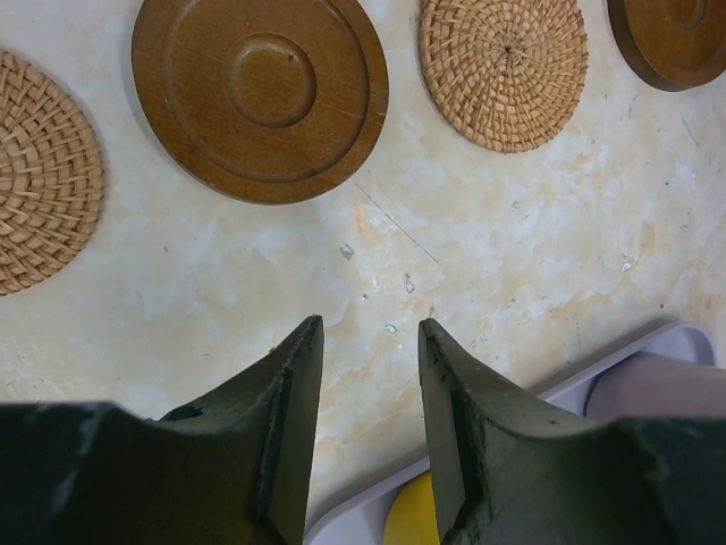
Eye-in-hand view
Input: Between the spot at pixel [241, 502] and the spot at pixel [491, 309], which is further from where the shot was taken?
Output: the spot at pixel [491, 309]
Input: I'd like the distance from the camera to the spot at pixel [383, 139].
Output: ~222 mm
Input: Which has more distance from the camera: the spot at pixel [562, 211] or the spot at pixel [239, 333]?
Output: the spot at pixel [562, 211]
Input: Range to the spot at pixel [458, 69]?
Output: ~227 mm
